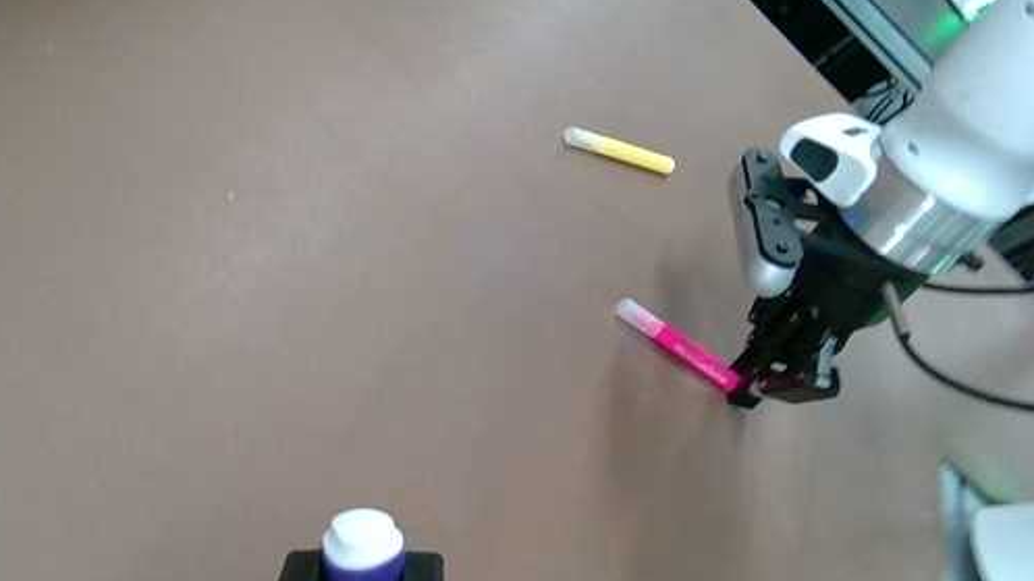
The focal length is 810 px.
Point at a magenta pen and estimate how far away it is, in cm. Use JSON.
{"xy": [669, 339], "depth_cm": 62.3}
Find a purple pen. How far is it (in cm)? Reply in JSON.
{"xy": [360, 546], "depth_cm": 14.8}
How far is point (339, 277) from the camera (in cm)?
49.0
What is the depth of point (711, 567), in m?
0.533
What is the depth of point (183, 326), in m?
0.416
